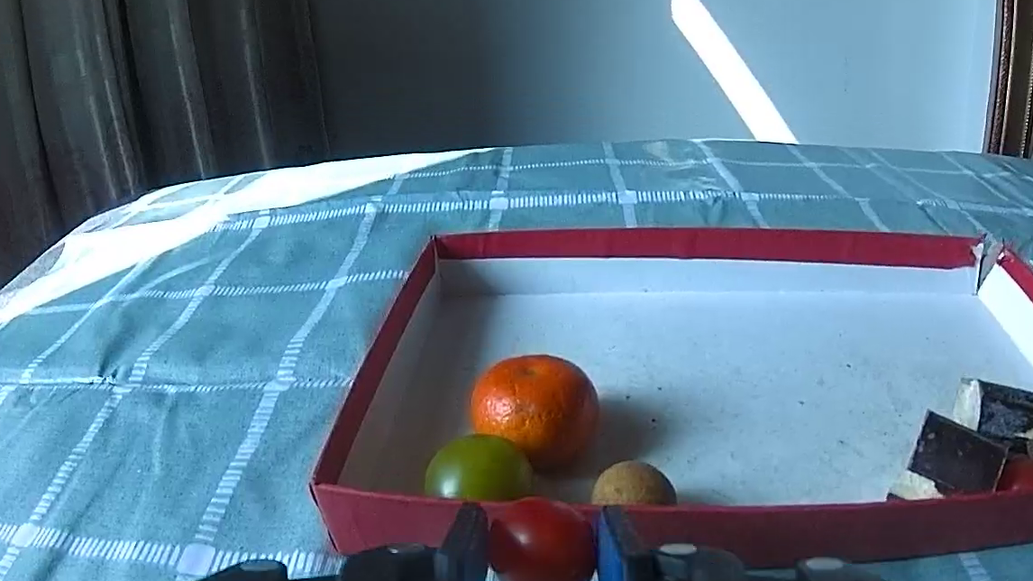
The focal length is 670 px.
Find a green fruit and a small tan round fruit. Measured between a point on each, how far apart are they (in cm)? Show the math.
Green fruit: at (470, 466), depth ~ 20.1 cm
Small tan round fruit: at (631, 483), depth ~ 20.0 cm
Difference in the image plane ~ 4.9 cm
Depth difference = 20.1 - 20.0 = 0.1 cm
Total distance = sqrt(difference in the image plane**2 + depth difference**2) = sqrt(4.9**2 + 0.1**2) = 4.9 cm
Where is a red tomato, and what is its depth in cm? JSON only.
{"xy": [541, 543], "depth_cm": 13.1}
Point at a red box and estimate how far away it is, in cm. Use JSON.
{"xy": [826, 340], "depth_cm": 30.2}
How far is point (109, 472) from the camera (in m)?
0.244
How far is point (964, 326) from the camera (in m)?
0.307
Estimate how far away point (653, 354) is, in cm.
29.8
